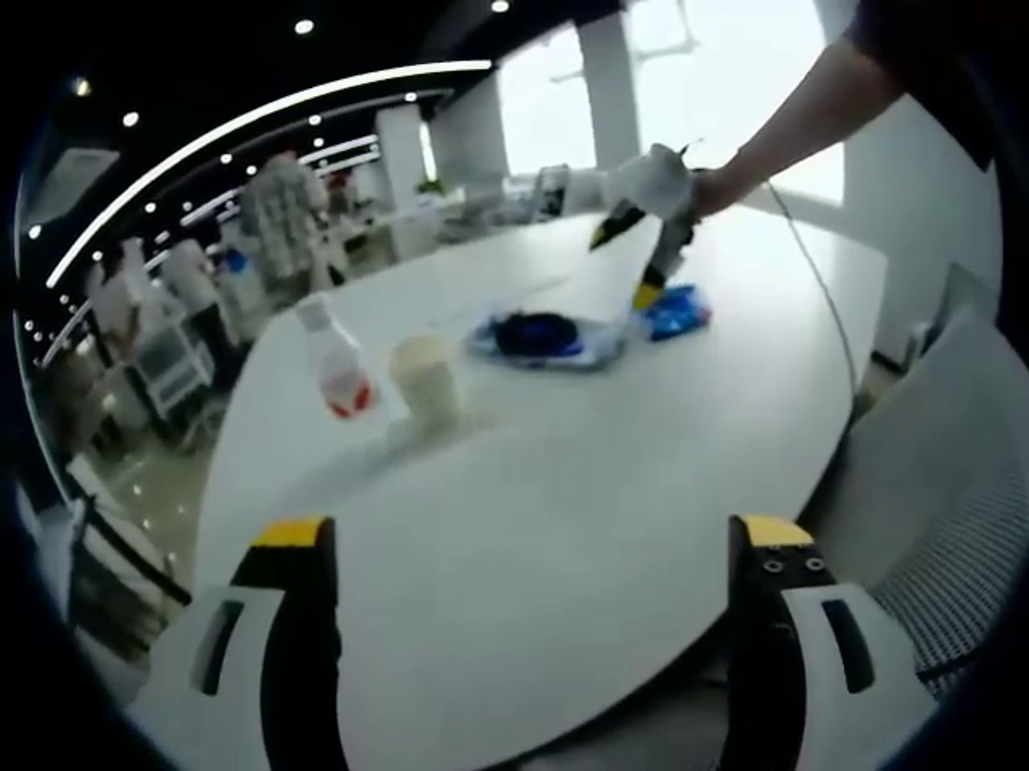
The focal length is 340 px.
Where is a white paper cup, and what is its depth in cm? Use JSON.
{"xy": [420, 360], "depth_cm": 32.1}
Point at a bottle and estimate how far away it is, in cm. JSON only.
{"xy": [344, 381], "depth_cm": 27.4}
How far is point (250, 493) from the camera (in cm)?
29.0
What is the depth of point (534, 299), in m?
0.61
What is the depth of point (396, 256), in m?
2.93
